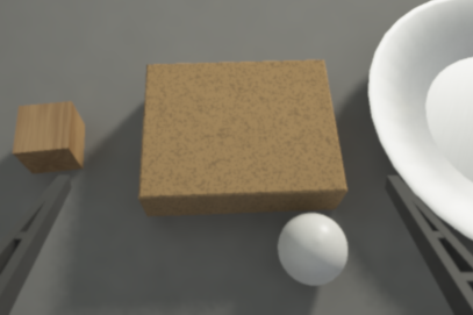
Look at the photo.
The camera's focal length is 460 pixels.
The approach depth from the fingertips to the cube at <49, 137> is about 54 millimeters.
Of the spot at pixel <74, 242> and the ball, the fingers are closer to the ball.
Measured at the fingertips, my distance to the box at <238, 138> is 52 millimeters.
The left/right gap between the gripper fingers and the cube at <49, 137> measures 77 millimeters to the left.
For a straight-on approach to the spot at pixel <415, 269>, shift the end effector 80 millimeters to the right and 61 millimeters down.
